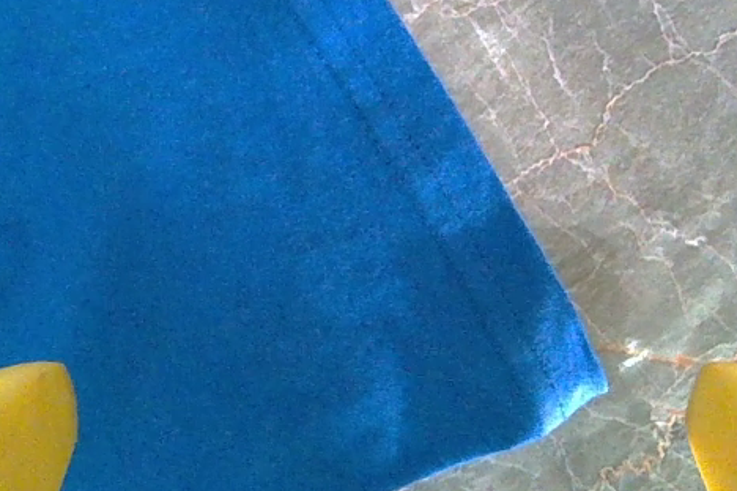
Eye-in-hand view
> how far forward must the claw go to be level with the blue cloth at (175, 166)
Roughly 5 cm.
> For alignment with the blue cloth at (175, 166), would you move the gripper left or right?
Left.
